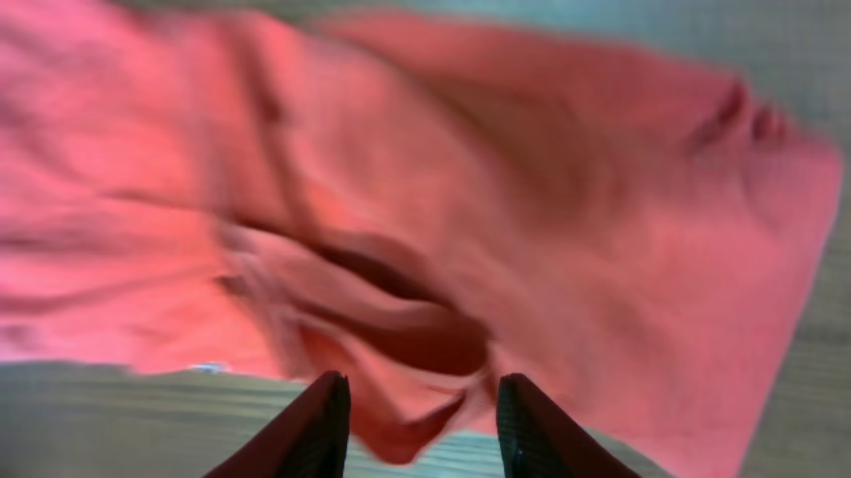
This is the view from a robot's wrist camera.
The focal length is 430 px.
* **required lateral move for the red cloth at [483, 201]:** Right.
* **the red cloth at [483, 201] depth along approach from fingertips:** 10 cm.
